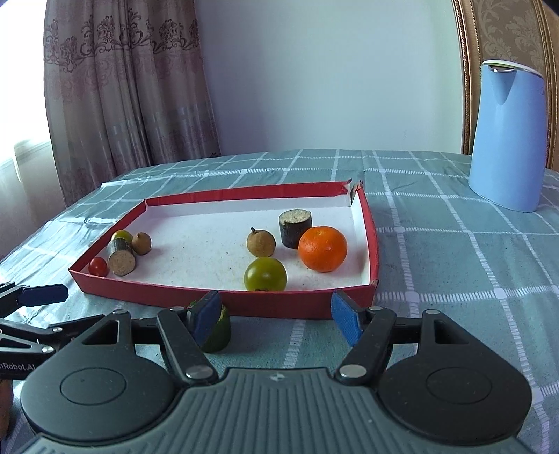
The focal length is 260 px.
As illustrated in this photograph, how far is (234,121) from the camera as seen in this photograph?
1267 millimetres

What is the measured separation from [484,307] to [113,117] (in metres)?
1.155

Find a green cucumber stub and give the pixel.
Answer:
(218, 332)

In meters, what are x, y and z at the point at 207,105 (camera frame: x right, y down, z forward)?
(-0.370, -0.689, 1.266)

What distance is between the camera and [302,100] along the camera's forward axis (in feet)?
3.436

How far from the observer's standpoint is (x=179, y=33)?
979 millimetres

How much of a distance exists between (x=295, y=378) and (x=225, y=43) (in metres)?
1.412

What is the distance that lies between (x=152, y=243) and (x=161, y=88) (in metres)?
1.097

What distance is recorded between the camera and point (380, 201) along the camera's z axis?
13.31 inches

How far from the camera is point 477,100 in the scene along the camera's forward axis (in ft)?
1.945

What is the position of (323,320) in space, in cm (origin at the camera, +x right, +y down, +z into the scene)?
(3.6, 6.5, 18.6)

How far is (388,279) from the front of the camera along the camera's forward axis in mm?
211

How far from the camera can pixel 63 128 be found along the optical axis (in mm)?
669

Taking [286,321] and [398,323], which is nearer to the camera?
[398,323]

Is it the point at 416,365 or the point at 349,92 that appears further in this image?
the point at 349,92

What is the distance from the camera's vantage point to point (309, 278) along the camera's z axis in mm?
228

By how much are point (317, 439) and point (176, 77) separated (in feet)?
4.566

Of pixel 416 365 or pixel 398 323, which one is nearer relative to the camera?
pixel 416 365
